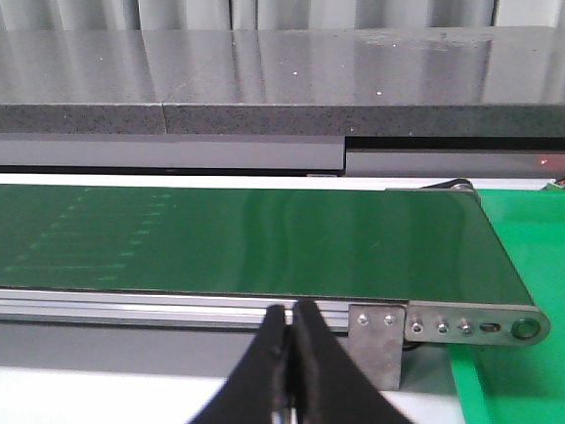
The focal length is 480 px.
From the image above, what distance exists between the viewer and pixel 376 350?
0.947ft

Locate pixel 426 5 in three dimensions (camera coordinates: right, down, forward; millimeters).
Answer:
(304, -435, 1007)

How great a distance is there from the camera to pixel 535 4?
3.165 ft

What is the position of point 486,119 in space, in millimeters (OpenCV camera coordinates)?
(228, -104, 534)

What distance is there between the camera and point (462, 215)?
363mm

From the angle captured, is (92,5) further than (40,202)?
Yes

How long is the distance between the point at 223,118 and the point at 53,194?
215 millimetres

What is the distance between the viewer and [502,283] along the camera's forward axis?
11.34 inches

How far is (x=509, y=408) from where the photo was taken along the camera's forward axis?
284mm

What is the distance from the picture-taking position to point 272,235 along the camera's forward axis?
34.9cm

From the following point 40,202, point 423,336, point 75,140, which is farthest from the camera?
point 75,140

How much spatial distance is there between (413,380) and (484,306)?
0.074 meters

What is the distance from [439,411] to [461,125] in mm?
350

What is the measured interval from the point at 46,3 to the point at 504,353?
1.255 m

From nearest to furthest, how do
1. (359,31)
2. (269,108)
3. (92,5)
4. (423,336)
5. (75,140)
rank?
1. (423,336)
2. (269,108)
3. (75,140)
4. (359,31)
5. (92,5)

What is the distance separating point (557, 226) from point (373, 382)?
27.9 cm

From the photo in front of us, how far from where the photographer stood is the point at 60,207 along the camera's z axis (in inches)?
15.83

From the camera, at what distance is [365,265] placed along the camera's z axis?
311 mm

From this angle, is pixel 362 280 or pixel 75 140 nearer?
pixel 362 280

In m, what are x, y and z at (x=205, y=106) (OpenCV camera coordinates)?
(-0.090, -0.124, 0.563)

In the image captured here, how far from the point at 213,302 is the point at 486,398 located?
0.578 feet

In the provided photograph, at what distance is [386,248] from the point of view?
0.328m

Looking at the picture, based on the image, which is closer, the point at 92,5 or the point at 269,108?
the point at 269,108
